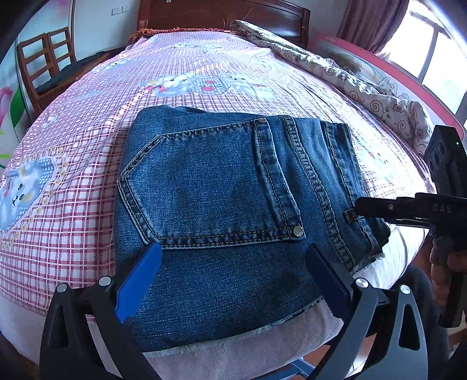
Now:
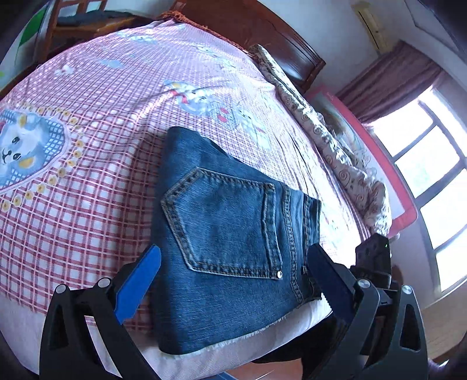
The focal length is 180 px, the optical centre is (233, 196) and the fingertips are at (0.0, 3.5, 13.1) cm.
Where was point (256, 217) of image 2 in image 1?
[246, 161]
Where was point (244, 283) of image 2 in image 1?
[233, 254]
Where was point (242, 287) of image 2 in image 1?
[230, 261]
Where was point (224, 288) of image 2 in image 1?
[201, 265]
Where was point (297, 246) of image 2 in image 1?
[328, 184]
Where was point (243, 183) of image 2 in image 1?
[219, 129]
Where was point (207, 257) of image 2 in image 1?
[173, 229]
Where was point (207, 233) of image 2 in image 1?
[173, 200]
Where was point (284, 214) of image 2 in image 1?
[293, 147]
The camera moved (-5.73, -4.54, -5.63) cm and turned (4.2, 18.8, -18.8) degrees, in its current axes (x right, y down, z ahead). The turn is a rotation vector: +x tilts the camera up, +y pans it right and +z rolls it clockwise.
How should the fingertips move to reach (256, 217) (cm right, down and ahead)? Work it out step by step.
Same point in image 1: (246, 161)
Lens distortion: small
Corrected for the turn = (246, 161) rotated by (-4.2, -18.8, 18.8) degrees = (196, 170)
Shift in x = 196 − 256 = -60 px
Pixels from centre = 196 − 233 = -37 px
Depth = (focal length × move right − pixels from centre × move ahead) ÷ shift = (180 × (-5.73) − (-37) × (-5.63)) ÷ (-60) = (-1031.4 − 208.31) ÷ (-60) = -1239.71 ÷ (-60) = 20.7 cm
Right of the camera = (x − centre x) × depth ÷ focal length = (256 − 233) × 20.7 ÷ 180 = 2.6 cm
Down from the camera = (y − centre y) × depth ÷ focal length = (217 − 196) × 20.7 ÷ 180 = 2.4 cm
Offset = (right, down, depth) − fingertips = (2.6, 2.4, 20.7) − (0.0, 3.5, 13.1) = (2.6, -1.1, 7.6) cm
Is that point where the fingertips would close? no
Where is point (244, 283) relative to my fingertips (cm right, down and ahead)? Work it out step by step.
Same point in image 1: (233, 254)
Lens distortion: small
Corrected for the turn = (233, 254) rotated by (-4.2, -18.8, 18.8) degrees = (148, 260)
Shift in x = 148 − 244 = -96 px
Pixels from centre = 148 − 233 = -85 px
Depth = (focal length × move right − pixels from centre × move ahead) ÷ shift = (180 × (-5.73) − (-85) × (-5.63)) ÷ (-96) = (-1031.4 − 478.55) ÷ (-96) = -1509.95 ÷ (-96) = 15.7 cm
Right of the camera ≈ 1.1 cm
Down from the camera ≈ 8.2 cm
Offset = (right, down, depth) − fingertips = (1.1, 8.2, 15.7) − (0.0, 3.5, 13.1) = (1.1, 4.7, 2.6) cm
Is that point where the fingertips would close? no
